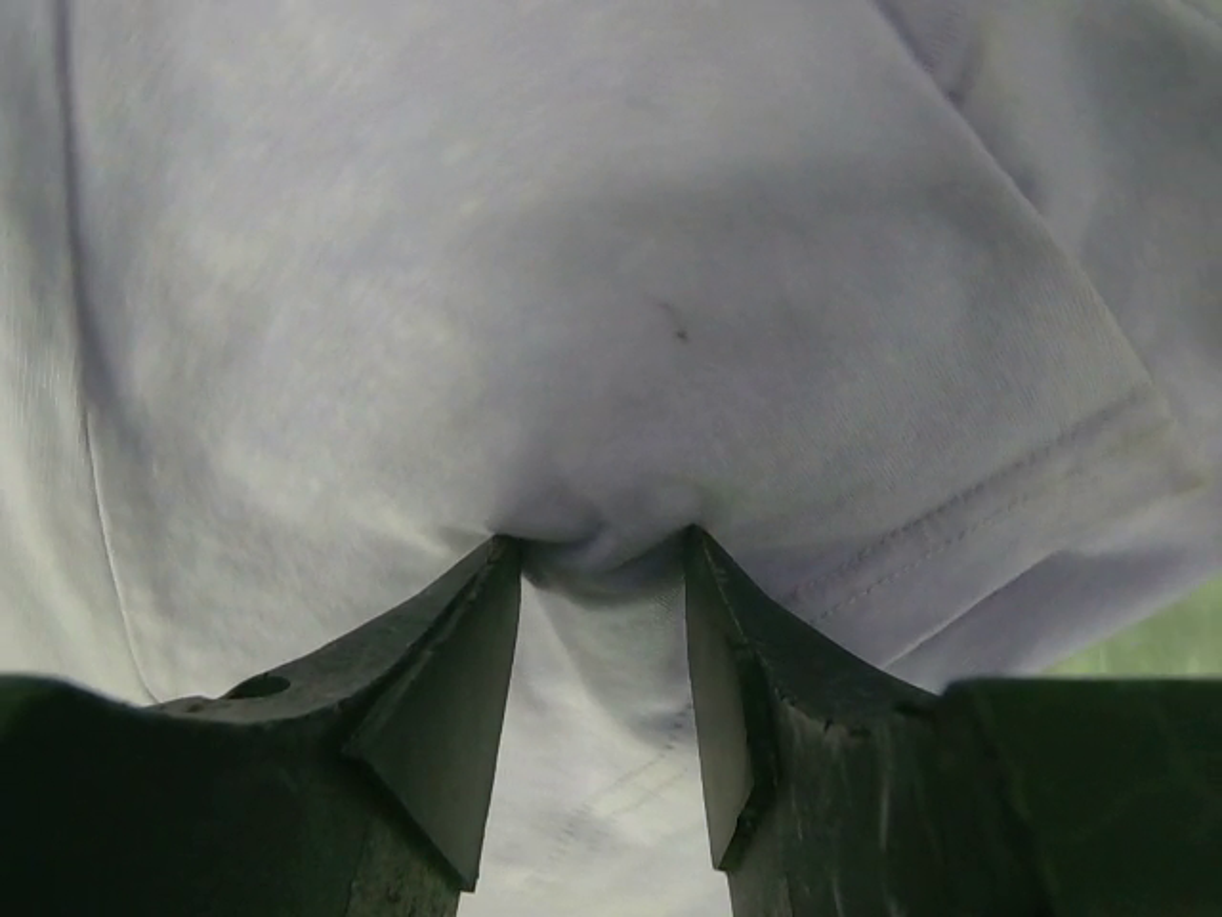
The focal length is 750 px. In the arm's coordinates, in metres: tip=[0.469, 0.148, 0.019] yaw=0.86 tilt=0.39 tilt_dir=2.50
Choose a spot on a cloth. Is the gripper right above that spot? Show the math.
Cloth: pixel (842, 285)
Where the gripper would land: (599, 547)
Gap right in the picture ≈ 0.042 m
Gap up in the picture ≈ 0.053 m
Picture right, in the arm's axes = (cos(yaw), sin(yaw)) = (cos(0.86), sin(0.86)) = (0.652, 0.758)
Picture up, in the arm's axes = (-sin(yaw), cos(yaw)) = (-0.758, 0.652)
Move = gap right × picture right + gap up × picture up = 0.042 × (0.652, 0.758) + 0.053 × (-0.758, 0.652) = (-0.013, 0.066) m
Target = tip + move = (0.469, 0.148) + (-0.013, 0.066) = (0.456, 0.214) m
Distance to move = √((-0.013)² + 0.066²) = 0.067 m
Lined up (within 0.02 m)? 0.067 ≥ 0.02, so no
